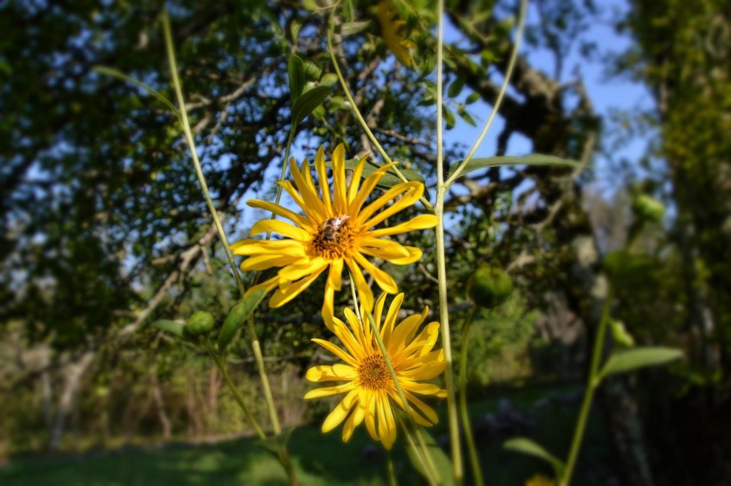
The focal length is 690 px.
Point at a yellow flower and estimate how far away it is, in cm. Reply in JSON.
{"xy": [332, 233], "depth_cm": 28.2}
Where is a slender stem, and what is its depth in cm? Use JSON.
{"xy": [217, 227], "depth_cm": 26.2}
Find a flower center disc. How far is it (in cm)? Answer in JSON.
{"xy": [333, 238], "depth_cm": 28.2}
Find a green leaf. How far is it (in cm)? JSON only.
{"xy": [511, 162], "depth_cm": 26.6}
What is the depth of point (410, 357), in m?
0.30
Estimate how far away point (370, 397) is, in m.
0.28
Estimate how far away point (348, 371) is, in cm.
29.3
